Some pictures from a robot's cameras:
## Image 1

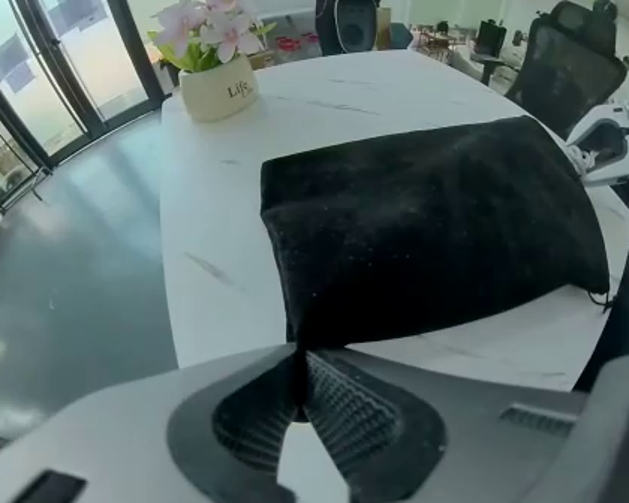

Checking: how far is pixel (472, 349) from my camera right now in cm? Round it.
15
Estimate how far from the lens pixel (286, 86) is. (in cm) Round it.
36
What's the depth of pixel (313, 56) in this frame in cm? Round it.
157
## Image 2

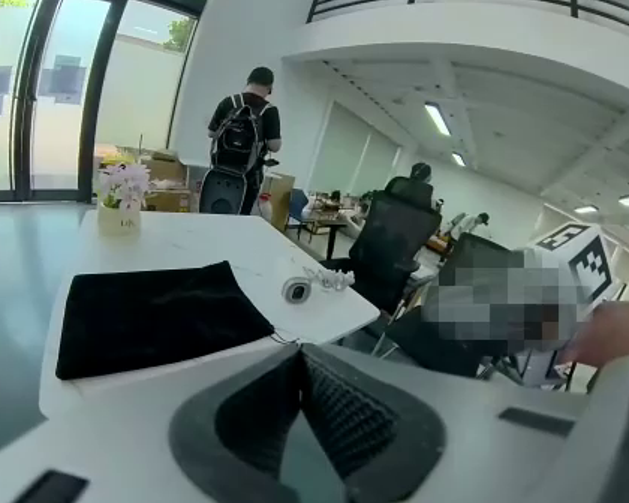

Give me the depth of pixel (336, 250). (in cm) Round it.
396
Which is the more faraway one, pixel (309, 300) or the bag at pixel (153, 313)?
pixel (309, 300)
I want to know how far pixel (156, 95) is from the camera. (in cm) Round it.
195
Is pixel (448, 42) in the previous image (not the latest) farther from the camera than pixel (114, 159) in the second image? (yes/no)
Yes.
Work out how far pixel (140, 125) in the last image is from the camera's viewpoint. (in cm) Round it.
200
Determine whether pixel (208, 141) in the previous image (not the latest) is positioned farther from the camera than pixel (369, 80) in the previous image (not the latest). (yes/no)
No.
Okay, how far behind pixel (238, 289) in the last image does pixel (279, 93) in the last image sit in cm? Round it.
229
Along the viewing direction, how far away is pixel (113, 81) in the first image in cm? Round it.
142
